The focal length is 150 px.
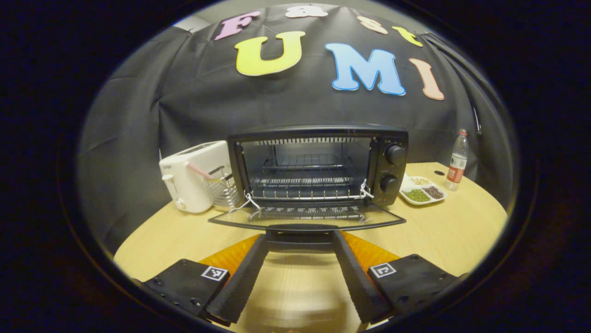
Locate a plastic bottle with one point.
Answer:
(457, 162)

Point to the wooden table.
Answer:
(438,231)

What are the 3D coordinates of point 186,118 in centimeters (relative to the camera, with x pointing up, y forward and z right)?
(28.6, 54.4, -54.4)

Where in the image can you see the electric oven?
(318, 164)

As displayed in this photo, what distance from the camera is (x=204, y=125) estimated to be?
559mm

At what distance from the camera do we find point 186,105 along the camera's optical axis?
51.8cm

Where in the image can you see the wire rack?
(304, 182)

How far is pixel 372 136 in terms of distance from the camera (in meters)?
0.223

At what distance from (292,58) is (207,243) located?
744 mm

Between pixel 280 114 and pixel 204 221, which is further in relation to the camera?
pixel 280 114

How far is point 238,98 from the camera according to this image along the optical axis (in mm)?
517

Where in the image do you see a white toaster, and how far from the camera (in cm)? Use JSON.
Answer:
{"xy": [191, 178], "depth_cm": 29.3}

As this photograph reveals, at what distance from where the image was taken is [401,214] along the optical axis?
256 millimetres

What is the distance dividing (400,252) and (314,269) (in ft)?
0.488

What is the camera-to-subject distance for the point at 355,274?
0.064 metres

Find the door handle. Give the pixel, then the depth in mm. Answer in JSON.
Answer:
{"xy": [300, 228], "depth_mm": 143}

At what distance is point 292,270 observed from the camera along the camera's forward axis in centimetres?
17.2

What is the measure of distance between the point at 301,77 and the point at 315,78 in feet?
0.187

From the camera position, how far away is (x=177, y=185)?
0.281 metres

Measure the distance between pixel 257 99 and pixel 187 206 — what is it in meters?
0.502

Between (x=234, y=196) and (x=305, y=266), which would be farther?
(x=234, y=196)

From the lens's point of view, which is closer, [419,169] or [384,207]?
[384,207]

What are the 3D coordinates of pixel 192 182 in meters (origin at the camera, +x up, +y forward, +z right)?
(-0.036, 0.298, -0.252)
